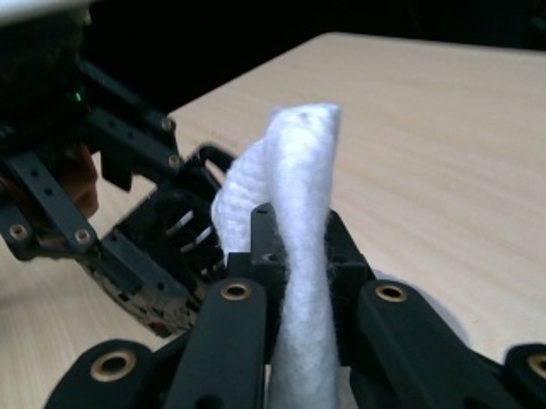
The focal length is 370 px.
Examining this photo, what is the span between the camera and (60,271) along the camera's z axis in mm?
316

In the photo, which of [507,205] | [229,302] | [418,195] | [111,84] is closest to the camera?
[229,302]

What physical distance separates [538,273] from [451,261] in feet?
0.15

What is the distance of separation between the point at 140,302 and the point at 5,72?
10.1cm

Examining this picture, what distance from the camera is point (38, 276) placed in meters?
0.32

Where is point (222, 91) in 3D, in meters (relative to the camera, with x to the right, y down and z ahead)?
(-0.077, -0.172, 0.557)

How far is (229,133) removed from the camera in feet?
1.46

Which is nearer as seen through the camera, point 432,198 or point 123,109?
point 123,109

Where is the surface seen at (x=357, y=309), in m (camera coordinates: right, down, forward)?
(0.017, 0.021, 0.076)

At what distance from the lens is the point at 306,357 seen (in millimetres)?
72

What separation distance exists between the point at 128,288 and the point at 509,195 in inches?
10.46

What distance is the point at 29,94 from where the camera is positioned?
143mm

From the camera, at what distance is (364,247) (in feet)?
0.88

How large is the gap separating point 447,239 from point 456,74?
0.26 m

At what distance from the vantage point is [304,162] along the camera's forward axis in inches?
3.55

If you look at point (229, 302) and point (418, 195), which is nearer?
point (229, 302)

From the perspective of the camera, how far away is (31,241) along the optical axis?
5.36 inches
